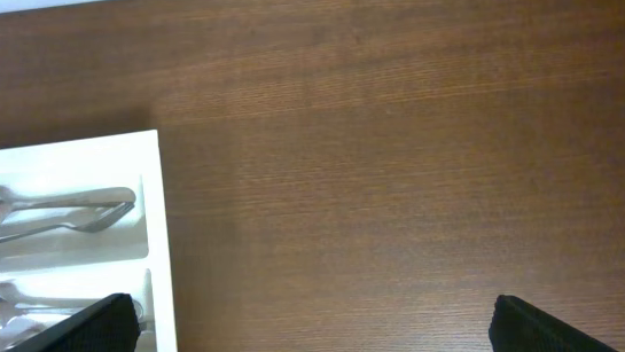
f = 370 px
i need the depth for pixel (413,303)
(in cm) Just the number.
36.1

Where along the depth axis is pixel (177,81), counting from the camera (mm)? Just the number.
398

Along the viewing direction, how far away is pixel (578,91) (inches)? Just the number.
14.6

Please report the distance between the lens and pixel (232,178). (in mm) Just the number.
384

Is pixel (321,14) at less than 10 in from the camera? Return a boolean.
false

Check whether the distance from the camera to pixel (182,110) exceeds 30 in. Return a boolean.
false

